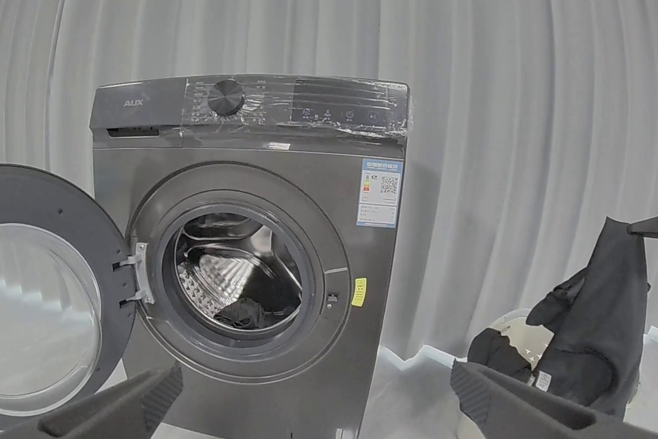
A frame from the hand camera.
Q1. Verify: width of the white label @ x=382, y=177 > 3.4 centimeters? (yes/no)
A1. yes

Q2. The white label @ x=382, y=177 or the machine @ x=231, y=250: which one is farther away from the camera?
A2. the machine

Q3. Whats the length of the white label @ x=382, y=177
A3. 11.0 centimeters

